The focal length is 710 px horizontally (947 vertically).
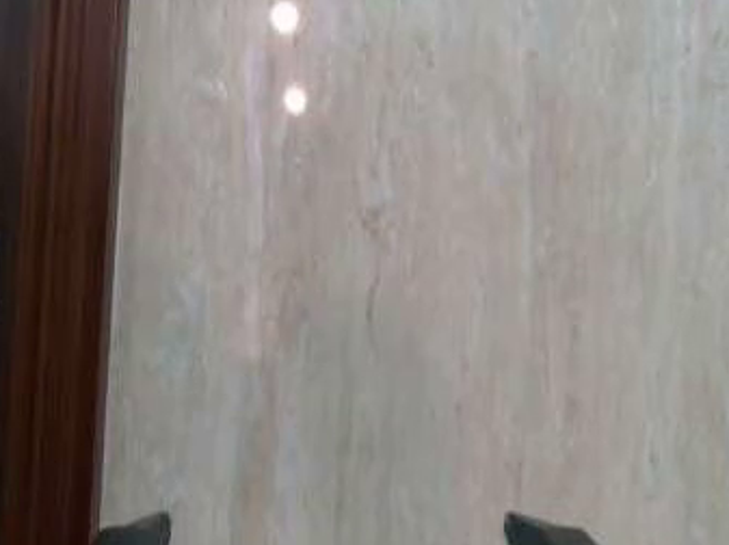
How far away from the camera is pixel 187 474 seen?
389 millimetres

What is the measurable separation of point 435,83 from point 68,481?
26.7cm

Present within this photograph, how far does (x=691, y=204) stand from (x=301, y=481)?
0.256 metres

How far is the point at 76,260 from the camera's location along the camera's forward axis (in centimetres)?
37.1

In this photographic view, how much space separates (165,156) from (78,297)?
3.10 inches

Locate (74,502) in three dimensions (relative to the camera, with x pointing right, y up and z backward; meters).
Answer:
(-0.155, -0.093, -0.361)

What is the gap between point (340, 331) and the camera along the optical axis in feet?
1.318

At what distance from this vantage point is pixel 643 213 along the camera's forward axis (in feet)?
1.384

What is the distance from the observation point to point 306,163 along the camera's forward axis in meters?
0.407

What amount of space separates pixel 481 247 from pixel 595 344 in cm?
7.8

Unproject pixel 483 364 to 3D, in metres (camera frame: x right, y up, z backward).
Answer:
(0.068, -0.039, -0.407)

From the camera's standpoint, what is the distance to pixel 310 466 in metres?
0.395

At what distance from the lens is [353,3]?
1.364ft

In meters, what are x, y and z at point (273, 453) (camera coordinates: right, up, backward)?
(-0.052, -0.077, -0.394)

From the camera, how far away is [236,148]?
1.325 feet

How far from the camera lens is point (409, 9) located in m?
0.418

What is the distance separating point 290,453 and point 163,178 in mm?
140

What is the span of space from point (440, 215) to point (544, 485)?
0.130 meters
